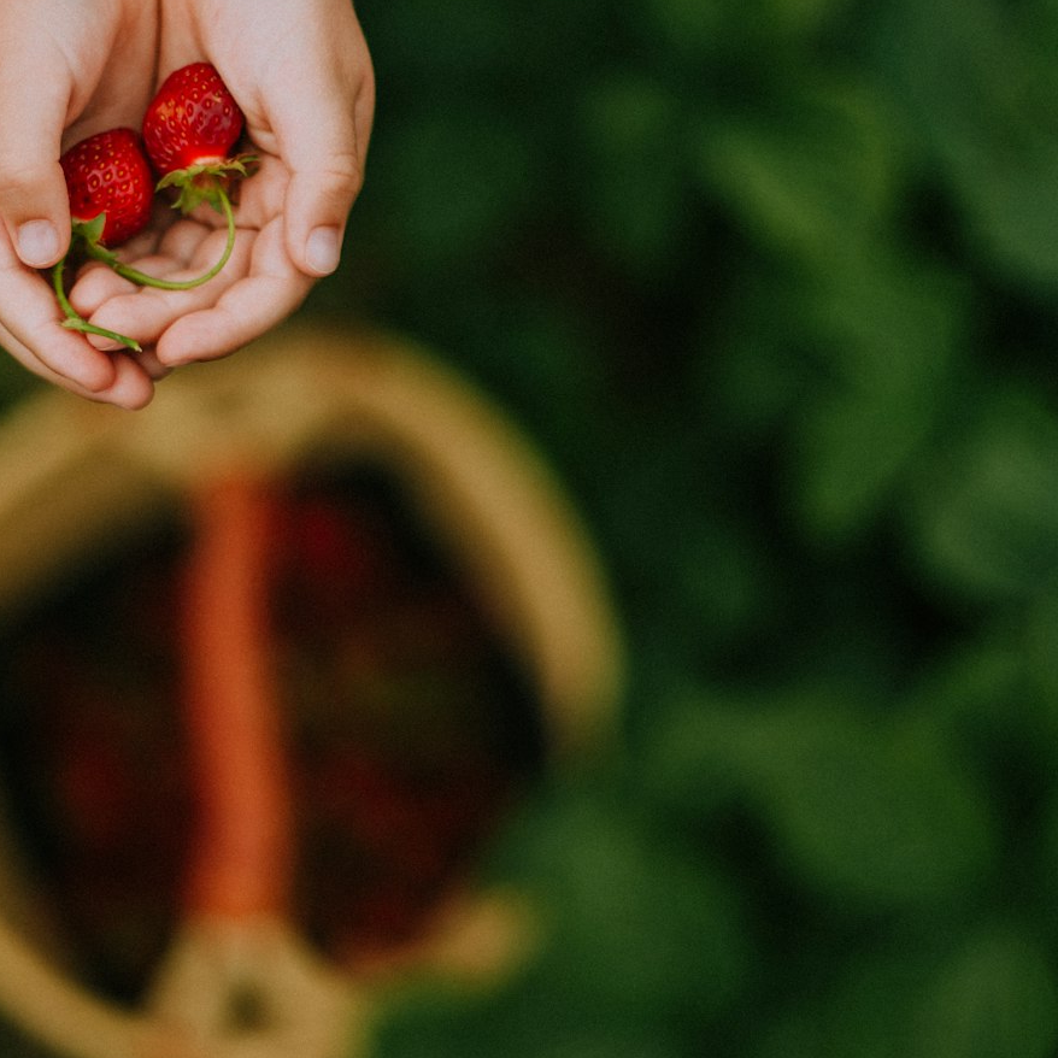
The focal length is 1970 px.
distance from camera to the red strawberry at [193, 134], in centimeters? roughly 41.8 cm
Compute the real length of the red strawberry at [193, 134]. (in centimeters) roughly 3.0 cm
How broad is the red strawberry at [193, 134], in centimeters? roughly 2.1 cm
